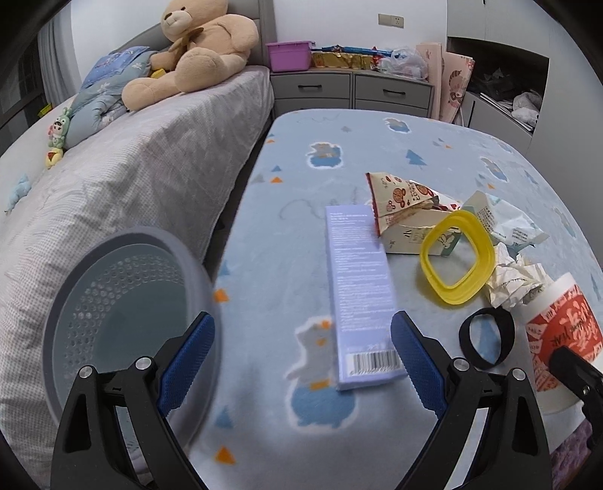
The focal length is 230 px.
23cm: is the spot at 282,387 farther than that from the camera? (yes/no)

no

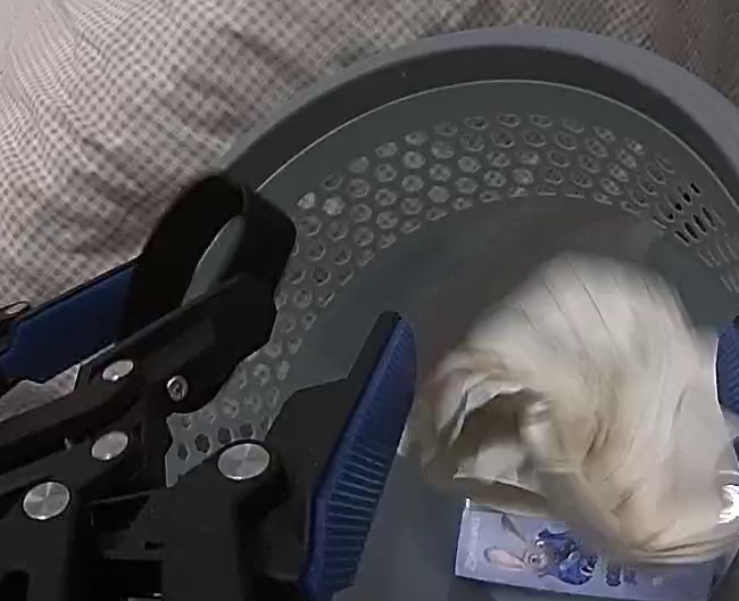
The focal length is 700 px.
25cm: is the spot at 42,48 farther than that from the camera? (yes/no)

yes

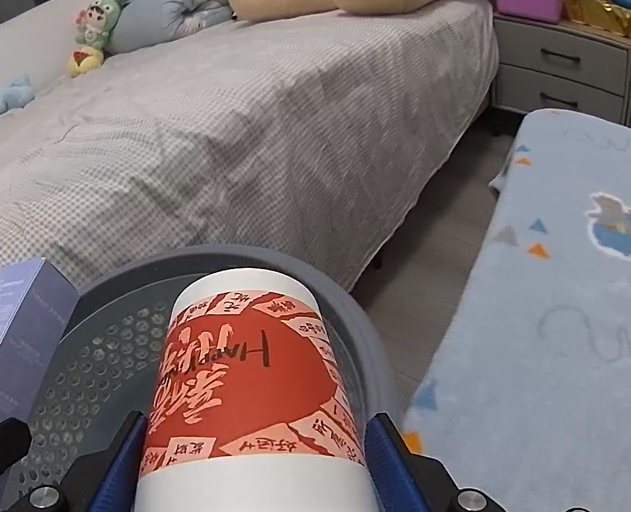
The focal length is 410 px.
30cm: is the spot at 603,374 farther than that from the camera? (yes/no)

no

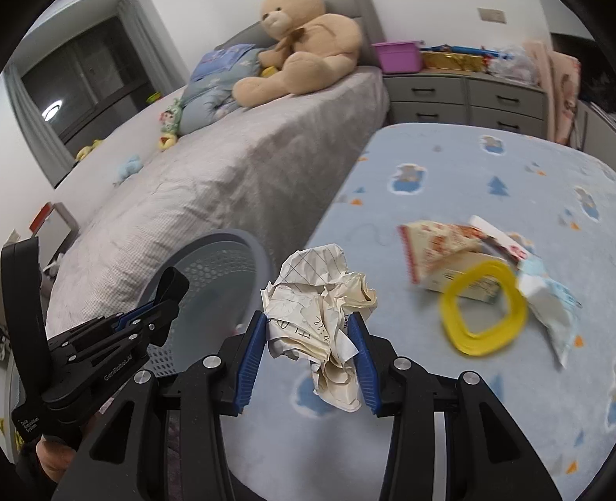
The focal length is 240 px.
200cm: is the spot at 374,65 farther than that from the camera? (yes/no)

no

